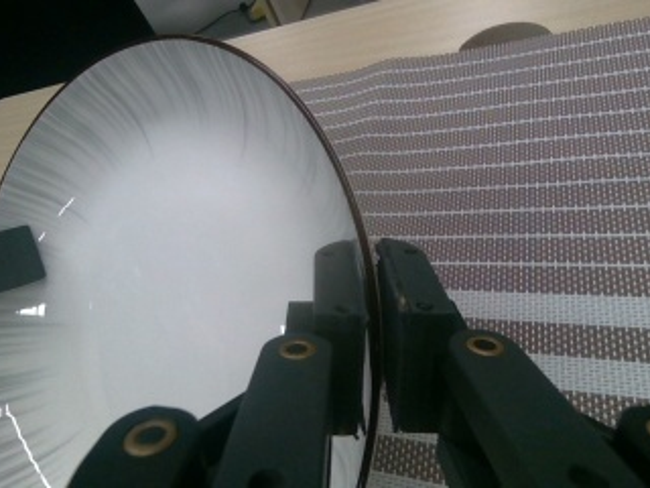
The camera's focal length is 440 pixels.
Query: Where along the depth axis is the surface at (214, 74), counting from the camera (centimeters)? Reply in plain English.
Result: That's 14.4 cm.
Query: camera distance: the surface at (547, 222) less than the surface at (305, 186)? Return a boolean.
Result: false
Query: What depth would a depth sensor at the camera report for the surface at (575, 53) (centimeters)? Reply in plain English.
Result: Somewhere near 21.8 cm.
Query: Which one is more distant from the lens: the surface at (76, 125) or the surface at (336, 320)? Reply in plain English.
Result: I think the surface at (76, 125).
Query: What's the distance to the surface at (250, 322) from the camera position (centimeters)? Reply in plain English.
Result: Close to 16.4 cm.
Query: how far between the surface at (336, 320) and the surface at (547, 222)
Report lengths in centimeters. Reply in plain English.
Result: My estimate is 13.5 cm.
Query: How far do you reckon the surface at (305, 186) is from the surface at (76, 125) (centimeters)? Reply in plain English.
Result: Straight line: 9.8 cm.
